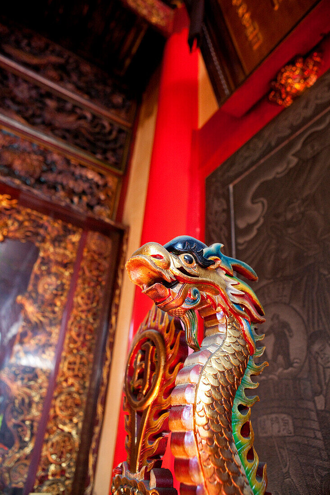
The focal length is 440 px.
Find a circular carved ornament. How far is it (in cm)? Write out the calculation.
Location: (144, 369)
Edge pixels: (137, 410), (151, 330)
Apparent span = √((151 - 137)² + (410 - 330)²) = 81 px
Physical span ≈ 13.7 cm
Depth = focal length · physical span / apparent span = 440 · 13.7 / 81 = 74.4 cm
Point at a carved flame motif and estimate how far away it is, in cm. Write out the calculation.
Location: (151, 389)
Edge pixels: (137, 471), (161, 312)
Apparent span = √((161 - 137)² + (471 - 312)²) = 161 px
Physical span ≈ 25.7 cm
Depth = focal length · physical span / apparent span = 440 · 25.7 / 161 = 70.2 cm
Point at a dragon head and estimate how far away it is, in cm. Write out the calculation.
Location: (193, 278)
Edge pixels: (128, 259), (259, 303)
Apparent span = √((259 - 128)² + (303 - 259)²) = 138 px
Physical span ≈ 20.2 cm
Depth = focal length · physical span / apparent span = 440 · 20.2 / 138 = 64.4 cm
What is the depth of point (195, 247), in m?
0.658
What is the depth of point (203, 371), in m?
0.588
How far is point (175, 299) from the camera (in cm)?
61.5
